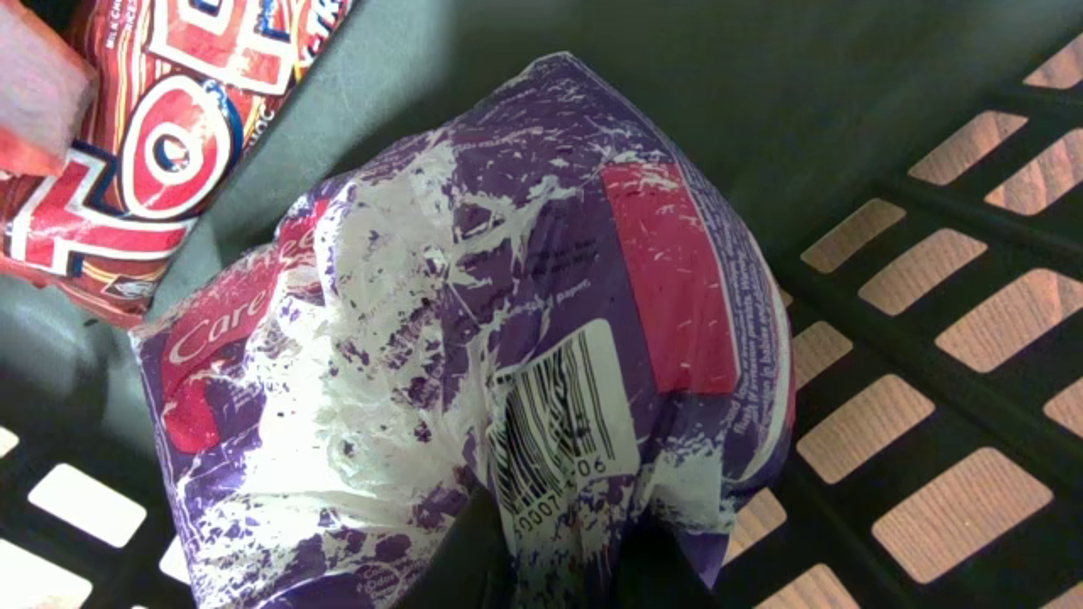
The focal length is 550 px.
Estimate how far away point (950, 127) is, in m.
0.154
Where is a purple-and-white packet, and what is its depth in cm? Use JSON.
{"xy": [593, 400], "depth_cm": 6.9}
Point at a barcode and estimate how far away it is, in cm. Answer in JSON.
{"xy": [550, 442], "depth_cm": 6.9}
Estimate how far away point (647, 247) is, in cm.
7.4
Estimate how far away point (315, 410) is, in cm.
8.7
